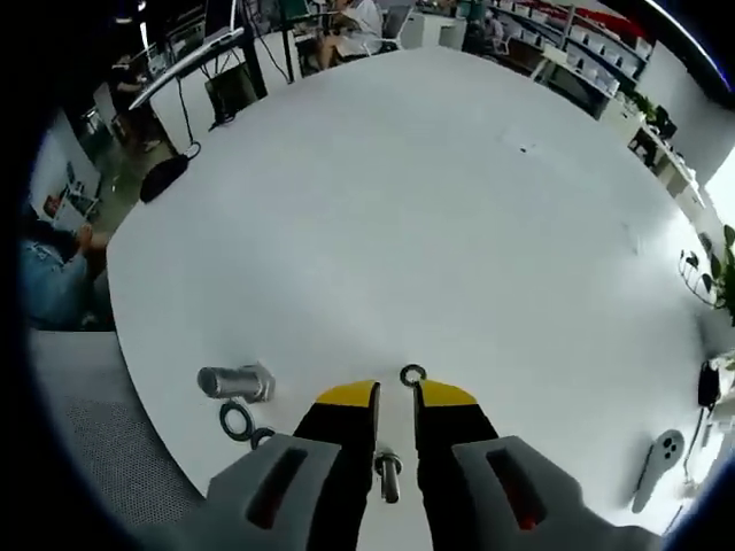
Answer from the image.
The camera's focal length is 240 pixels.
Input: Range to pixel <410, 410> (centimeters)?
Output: Seen from the camera, pixel <410, 410> lies at a depth of 15.8 cm.
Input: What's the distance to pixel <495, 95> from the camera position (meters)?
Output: Along the camera's viewing axis, pixel <495, 95> is 0.387 m out.
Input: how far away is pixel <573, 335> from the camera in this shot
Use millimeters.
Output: Pixel <573, 335> lies at roughly 183 mm from the camera.
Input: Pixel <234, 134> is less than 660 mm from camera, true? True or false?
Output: true
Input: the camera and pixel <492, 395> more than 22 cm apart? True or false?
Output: false
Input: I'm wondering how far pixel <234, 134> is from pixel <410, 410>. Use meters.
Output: The distance from pixel <410, 410> to pixel <234, 134> is 0.456 m.
